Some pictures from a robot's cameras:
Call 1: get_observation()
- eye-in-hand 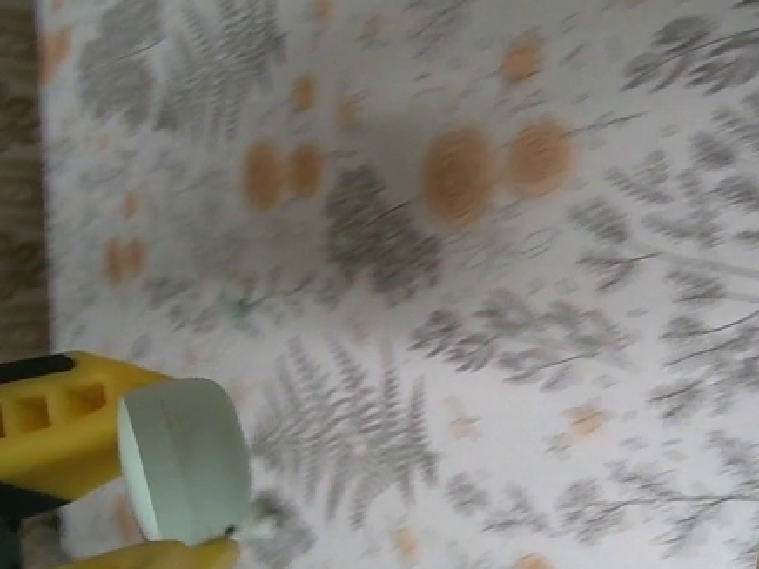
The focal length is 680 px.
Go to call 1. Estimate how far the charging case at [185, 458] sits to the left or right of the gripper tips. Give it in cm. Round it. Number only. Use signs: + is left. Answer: +7
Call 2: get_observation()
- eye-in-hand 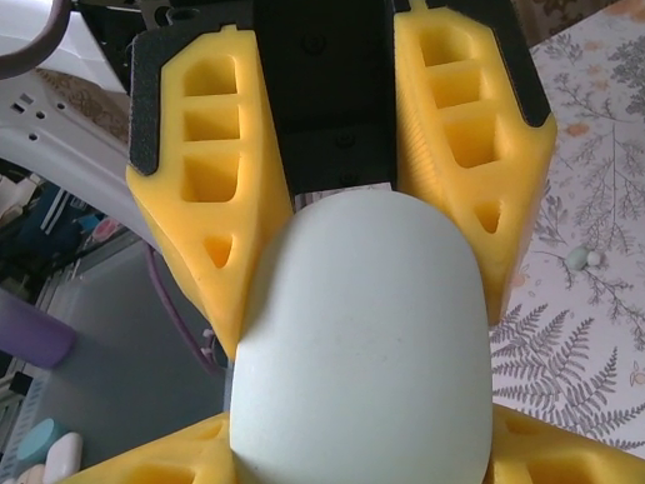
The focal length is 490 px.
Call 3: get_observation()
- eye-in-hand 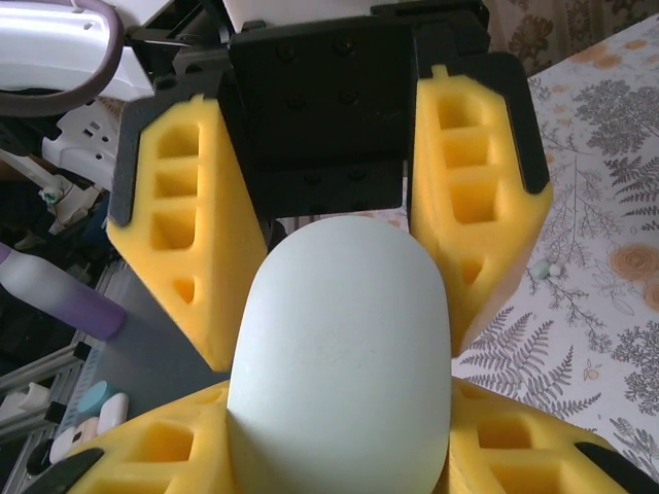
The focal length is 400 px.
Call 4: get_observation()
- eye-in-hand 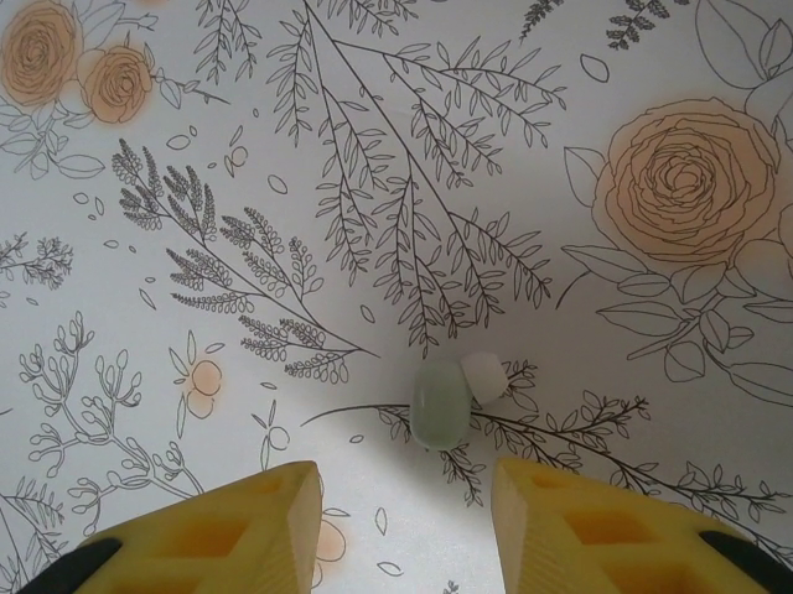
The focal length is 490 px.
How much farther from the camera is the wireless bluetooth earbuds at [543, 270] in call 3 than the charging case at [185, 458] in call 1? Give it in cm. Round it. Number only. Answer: 24
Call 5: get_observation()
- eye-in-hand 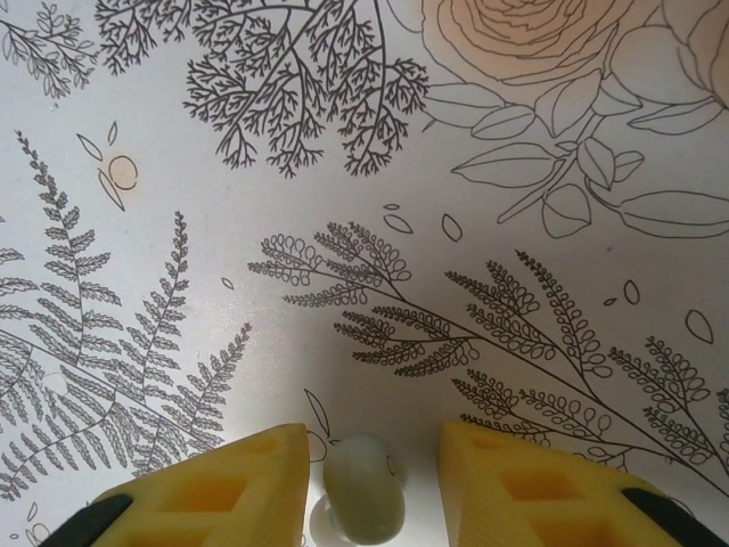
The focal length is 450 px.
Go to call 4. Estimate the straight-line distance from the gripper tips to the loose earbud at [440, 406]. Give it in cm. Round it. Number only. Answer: 3
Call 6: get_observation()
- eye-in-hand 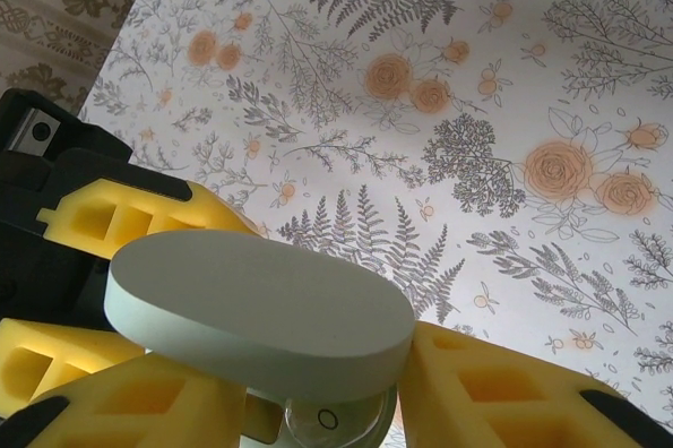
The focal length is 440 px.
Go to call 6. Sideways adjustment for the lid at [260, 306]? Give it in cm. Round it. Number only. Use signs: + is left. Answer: +1
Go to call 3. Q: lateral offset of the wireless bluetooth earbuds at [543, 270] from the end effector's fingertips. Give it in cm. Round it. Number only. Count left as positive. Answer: -21
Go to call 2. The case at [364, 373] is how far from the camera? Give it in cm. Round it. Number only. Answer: 7
